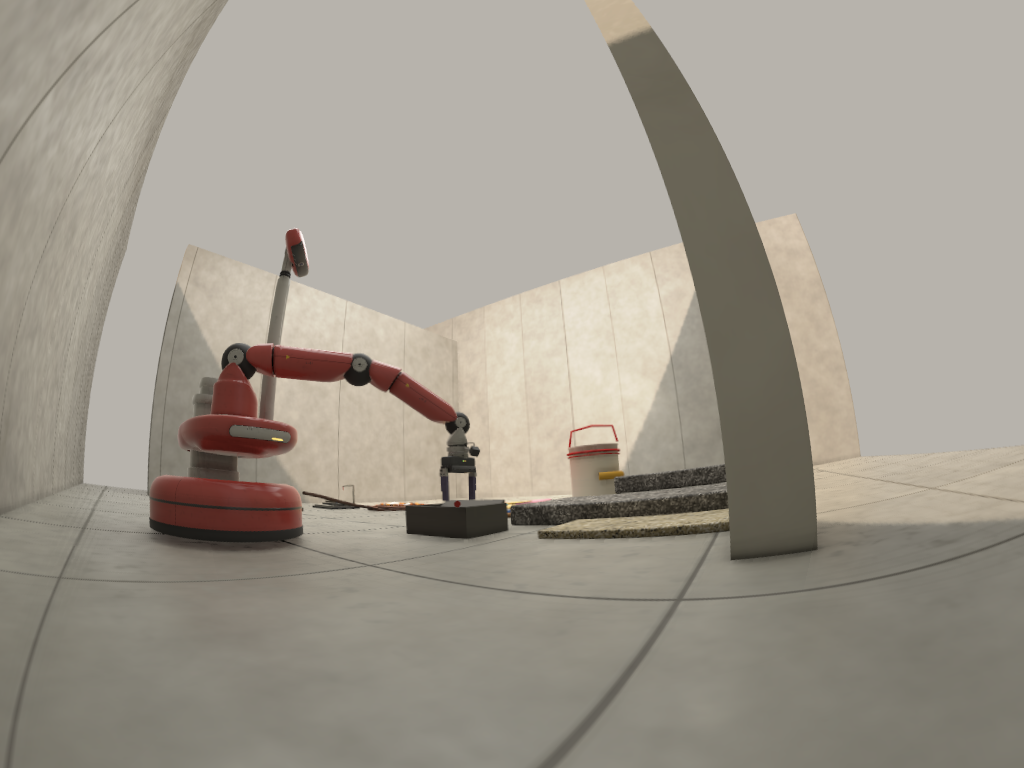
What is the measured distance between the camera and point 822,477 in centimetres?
164.5

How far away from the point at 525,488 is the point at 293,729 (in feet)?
15.241

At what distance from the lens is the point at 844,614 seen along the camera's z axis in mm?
238

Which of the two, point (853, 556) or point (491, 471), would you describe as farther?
point (491, 471)

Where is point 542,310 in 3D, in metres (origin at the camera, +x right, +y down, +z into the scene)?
(0.383, -0.923, 4.991)

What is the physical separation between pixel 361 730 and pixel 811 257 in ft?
15.237

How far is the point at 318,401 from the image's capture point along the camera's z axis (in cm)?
369.9

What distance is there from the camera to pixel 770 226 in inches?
137.41

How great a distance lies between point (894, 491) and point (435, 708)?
1.204m

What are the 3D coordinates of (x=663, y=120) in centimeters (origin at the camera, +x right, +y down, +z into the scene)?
(35.0, -60.9, 74.7)

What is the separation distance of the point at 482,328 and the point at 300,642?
5.300m

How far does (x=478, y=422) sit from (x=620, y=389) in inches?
77.05

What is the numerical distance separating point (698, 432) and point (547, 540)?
3.160 metres

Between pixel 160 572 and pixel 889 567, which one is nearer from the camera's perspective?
pixel 889 567

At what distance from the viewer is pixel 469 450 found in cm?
115.6

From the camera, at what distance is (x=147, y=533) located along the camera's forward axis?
2.396 feet

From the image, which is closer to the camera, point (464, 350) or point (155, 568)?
point (155, 568)

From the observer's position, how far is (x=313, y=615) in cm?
39.6

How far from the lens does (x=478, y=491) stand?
199.30 inches

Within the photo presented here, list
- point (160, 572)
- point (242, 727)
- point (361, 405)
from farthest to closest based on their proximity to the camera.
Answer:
point (361, 405) > point (160, 572) > point (242, 727)

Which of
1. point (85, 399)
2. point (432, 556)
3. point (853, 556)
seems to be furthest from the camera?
point (85, 399)

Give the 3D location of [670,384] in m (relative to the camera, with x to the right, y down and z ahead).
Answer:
(1.631, 0.005, 3.927)

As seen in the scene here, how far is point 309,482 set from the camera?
3.434m
